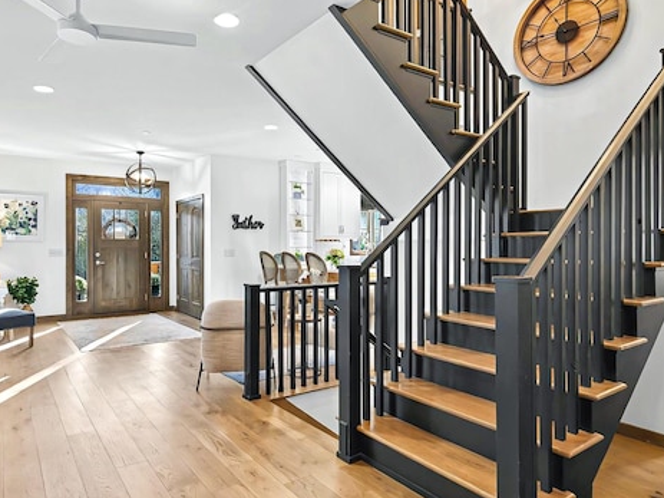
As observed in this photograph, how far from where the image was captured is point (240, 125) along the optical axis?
5.67 meters

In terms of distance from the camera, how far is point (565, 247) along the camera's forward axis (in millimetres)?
2180

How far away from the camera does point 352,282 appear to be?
276 centimetres

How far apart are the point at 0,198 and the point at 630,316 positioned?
813 centimetres

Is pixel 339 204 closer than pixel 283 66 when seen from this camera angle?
No

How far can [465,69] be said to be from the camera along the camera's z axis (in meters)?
3.77

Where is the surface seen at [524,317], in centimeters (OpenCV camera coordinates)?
(73, 26, 194)

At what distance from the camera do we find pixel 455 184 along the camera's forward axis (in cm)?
313

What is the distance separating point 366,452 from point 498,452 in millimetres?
954

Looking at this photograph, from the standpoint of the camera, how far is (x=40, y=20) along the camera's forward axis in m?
2.96

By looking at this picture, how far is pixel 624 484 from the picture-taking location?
2.65m

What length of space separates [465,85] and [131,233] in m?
6.58

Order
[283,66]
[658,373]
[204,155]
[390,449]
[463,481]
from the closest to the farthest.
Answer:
[463,481], [390,449], [658,373], [283,66], [204,155]

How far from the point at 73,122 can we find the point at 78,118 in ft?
0.76

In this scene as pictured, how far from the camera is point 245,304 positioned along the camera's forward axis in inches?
154

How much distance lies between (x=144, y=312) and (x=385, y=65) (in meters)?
6.86

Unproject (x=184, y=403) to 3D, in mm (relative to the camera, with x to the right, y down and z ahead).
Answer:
(-1143, 1191, 3672)

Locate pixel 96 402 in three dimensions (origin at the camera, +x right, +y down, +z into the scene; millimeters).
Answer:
(-1828, 1189, 3648)

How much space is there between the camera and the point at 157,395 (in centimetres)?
384

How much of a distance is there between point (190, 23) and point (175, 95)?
1579mm

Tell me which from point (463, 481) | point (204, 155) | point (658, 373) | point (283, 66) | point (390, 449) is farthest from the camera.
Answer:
point (204, 155)

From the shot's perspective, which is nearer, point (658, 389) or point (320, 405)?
point (658, 389)

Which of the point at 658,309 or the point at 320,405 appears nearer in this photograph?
the point at 658,309
